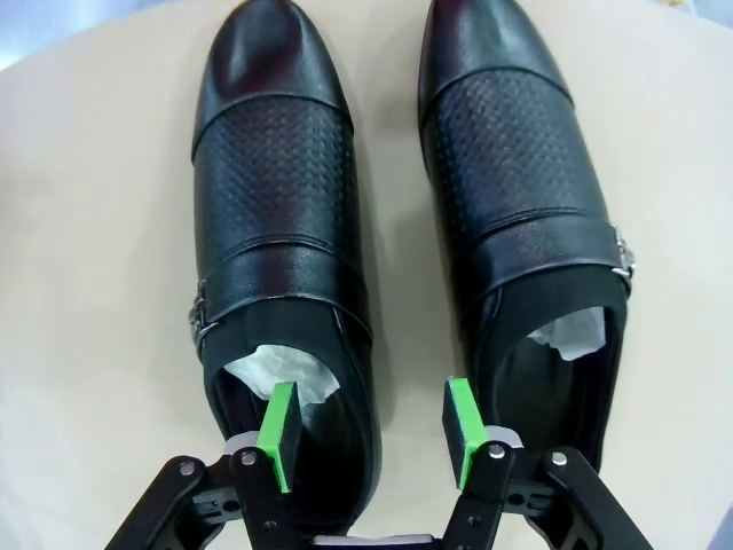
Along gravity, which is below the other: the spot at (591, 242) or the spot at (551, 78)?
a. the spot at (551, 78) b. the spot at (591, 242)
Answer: a
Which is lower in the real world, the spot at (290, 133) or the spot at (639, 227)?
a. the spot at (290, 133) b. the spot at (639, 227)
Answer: b
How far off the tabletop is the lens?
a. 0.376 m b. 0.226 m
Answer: b
